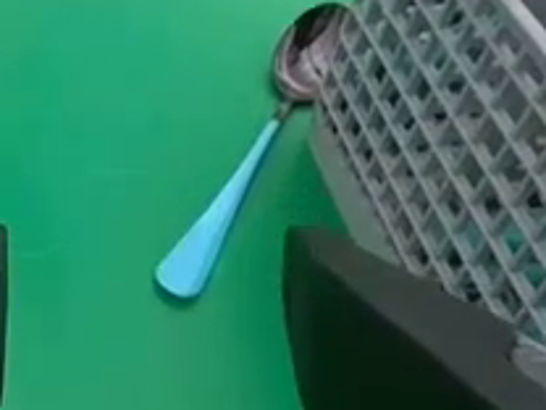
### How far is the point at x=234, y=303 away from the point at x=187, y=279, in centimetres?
Looks like 2cm.

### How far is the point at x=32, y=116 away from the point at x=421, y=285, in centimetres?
Looks like 28cm.

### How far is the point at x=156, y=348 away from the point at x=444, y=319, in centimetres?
Looks like 22cm.

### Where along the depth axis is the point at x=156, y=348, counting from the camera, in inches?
Roughly 12in.

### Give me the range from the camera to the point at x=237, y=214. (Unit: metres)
Around 0.34m.

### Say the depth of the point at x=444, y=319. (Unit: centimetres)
Maybe 9cm.

